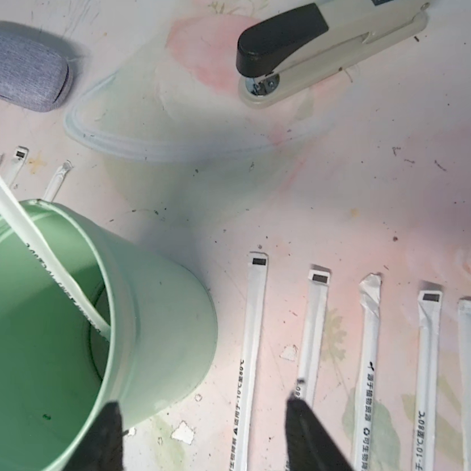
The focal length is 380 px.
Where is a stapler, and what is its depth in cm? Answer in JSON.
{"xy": [315, 39], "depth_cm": 28.2}
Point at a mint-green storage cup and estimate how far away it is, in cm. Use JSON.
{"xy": [16, 370], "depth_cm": 22.2}
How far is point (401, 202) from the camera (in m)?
0.279
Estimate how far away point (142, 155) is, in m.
0.352
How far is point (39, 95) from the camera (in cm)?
37.4
